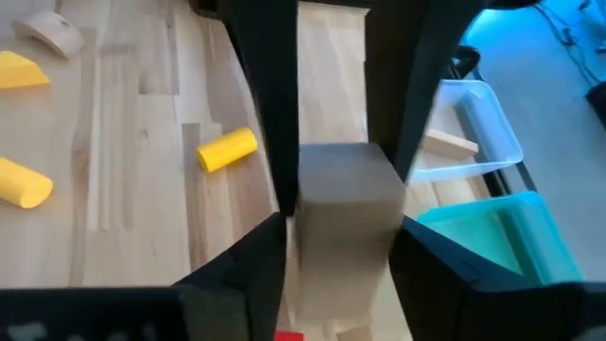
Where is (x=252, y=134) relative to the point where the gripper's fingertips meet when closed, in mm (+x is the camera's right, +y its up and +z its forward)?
(-74, 61, 231)

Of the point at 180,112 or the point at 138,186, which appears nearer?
the point at 138,186

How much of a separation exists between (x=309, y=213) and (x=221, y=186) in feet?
0.881

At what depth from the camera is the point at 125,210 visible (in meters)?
0.296

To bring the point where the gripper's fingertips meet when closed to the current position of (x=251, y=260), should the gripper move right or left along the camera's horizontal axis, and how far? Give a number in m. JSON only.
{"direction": "left", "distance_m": 0.024}

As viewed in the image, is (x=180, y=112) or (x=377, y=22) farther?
(x=180, y=112)

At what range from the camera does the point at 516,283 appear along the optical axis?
0.198 feet

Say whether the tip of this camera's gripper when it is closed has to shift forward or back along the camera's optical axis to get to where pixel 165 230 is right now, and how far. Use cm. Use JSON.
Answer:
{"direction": "forward", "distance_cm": 19.1}

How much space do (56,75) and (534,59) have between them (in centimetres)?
287.4

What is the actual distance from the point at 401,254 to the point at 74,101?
37.3 cm

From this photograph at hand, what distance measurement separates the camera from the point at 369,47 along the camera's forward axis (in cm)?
11.8

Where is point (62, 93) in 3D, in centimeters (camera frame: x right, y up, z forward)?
(-26.1, 8.3, 32.1)

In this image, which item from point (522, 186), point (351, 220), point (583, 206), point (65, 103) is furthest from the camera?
point (583, 206)

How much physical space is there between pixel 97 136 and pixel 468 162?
1.557 ft

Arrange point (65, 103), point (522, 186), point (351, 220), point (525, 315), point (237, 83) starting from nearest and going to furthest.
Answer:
point (525, 315) < point (351, 220) < point (65, 103) < point (237, 83) < point (522, 186)

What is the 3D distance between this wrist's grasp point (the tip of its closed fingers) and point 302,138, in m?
0.287

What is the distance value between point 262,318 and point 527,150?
7.305 ft

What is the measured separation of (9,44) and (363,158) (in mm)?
425

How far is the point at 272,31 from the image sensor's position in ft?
0.260

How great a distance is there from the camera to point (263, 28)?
0.079 metres

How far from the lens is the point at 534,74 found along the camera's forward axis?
221.0 centimetres

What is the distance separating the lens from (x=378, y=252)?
0.097m

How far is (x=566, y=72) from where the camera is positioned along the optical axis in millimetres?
2342

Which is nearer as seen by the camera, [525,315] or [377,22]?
[525,315]

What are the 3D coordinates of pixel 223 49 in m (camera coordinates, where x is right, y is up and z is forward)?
(-0.113, 0.162, 0.406)

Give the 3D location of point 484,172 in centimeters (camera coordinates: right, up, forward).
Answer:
(25.1, -0.1, 44.0)

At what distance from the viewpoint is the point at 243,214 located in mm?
330
